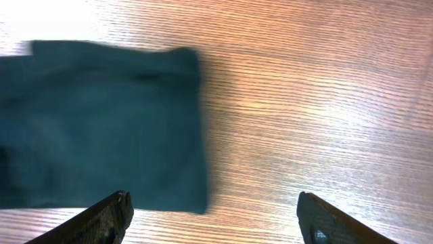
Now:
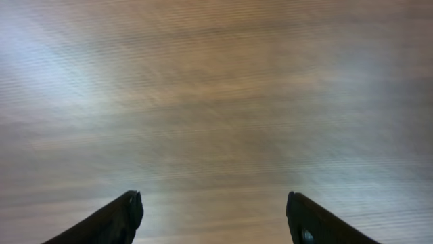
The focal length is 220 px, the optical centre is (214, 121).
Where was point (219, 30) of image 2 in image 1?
[253, 50]
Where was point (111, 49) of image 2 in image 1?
[152, 46]
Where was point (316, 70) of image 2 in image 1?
[331, 105]
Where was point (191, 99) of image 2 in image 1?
[213, 107]
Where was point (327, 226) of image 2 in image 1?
on the gripper
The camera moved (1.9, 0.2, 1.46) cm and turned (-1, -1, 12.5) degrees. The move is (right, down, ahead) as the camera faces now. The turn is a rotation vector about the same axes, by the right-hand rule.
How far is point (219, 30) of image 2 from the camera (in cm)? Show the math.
Match in image 1: (253, 50)
Lens distortion: small
Without the rotation = (253, 50) rotated by (1, 1, -12.5) degrees = (240, 38)
Parallax in x = 240 - 219 = 21 px
Pixels from centre = 240 - 214 = 26 px
Depth = (focal length * move right - pixels from centre * move ahead) / parallax = (220 * 1.9 - 26 * 1.46) / 21 = (418 - 37.96) / 21 = 380.04 / 21 = 18.1 cm
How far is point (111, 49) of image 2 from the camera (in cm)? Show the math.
Match in image 1: (152, 46)
Lens distortion: small
Without the rotation = (152, 46) rotated by (1, 1, -12.5) degrees = (141, 57)
Parallax in x = 141 - 111 = 30 px
Pixels from centre = 141 - 214 = -73 px
Depth = (focal length * move right - pixels from centre * move ahead) / parallax = (220 * 1.9 - (-73) * 1.46) / 30 = (418 - (-106.58)) / 30 = 524.58 / 30 = 17.5 cm
